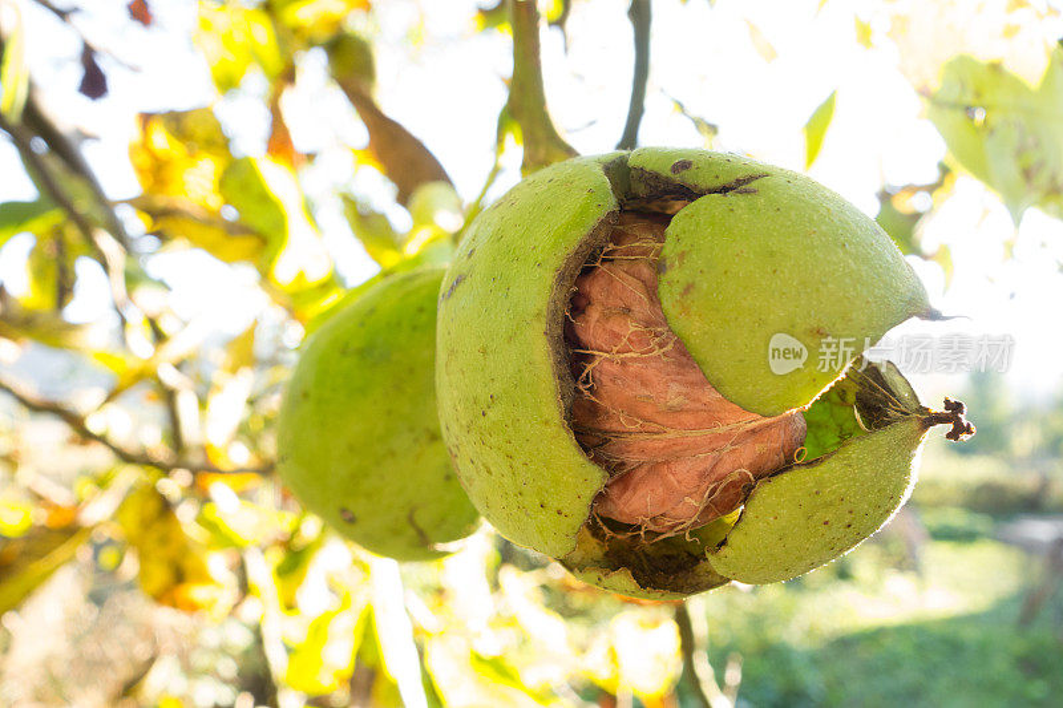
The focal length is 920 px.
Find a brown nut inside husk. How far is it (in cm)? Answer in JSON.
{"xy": [658, 400], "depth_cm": 9.5}
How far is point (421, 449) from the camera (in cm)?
13.5
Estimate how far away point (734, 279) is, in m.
0.083
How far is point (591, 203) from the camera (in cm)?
9.3
